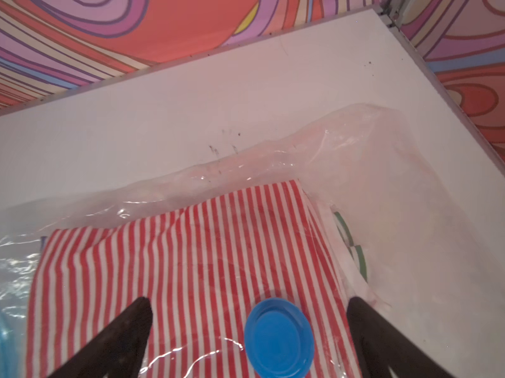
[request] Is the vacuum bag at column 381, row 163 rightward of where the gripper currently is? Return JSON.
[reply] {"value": true}
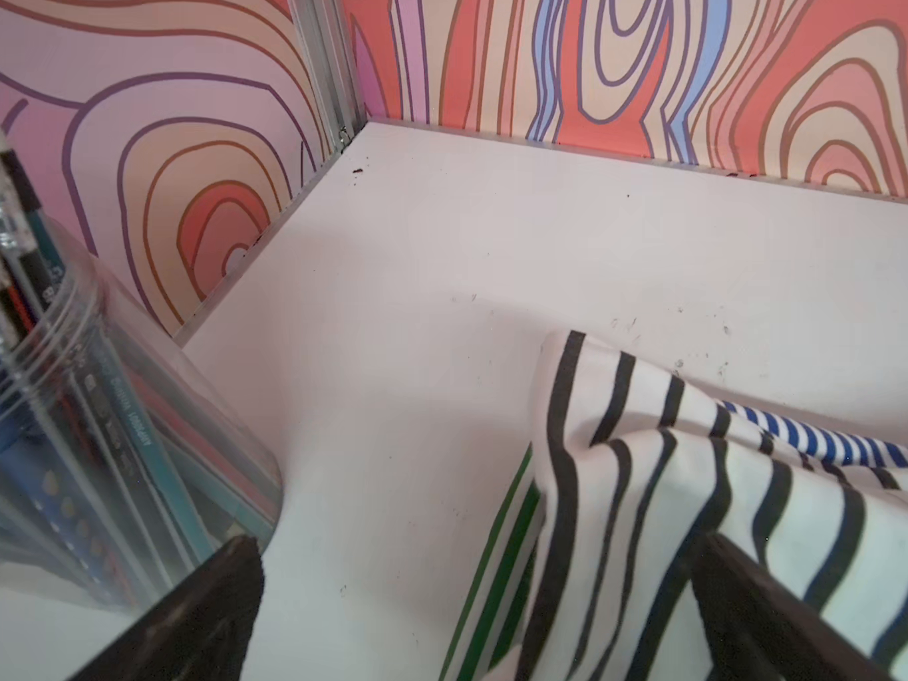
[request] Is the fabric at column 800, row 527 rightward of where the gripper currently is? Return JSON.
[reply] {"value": true}
